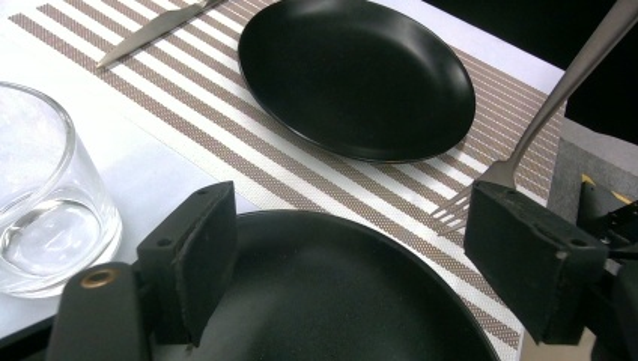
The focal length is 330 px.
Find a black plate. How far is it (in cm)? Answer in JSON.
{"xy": [355, 77], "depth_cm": 30.2}
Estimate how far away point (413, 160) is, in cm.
23.6
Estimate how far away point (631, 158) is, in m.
1.423
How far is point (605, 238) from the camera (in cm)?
117.2
